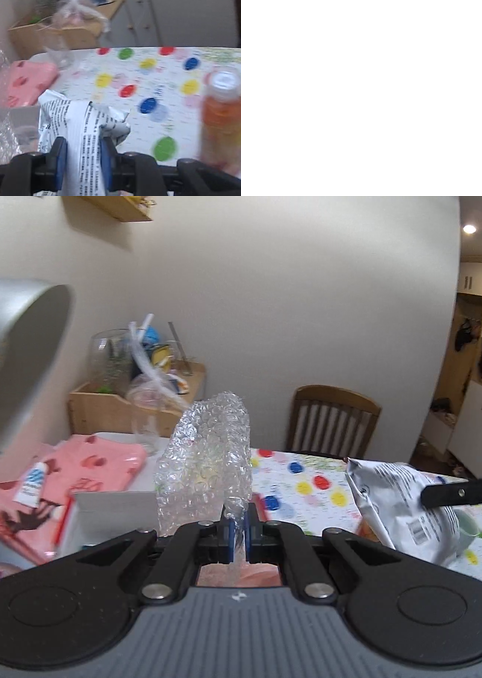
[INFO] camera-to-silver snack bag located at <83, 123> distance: 14 centimetres.
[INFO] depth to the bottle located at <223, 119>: 28 centimetres.
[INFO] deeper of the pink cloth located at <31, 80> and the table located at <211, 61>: The pink cloth.
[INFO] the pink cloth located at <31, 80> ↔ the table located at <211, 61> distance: 48 centimetres.
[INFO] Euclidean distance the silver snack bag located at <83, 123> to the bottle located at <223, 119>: 20 centimetres.
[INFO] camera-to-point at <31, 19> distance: 88 centimetres.
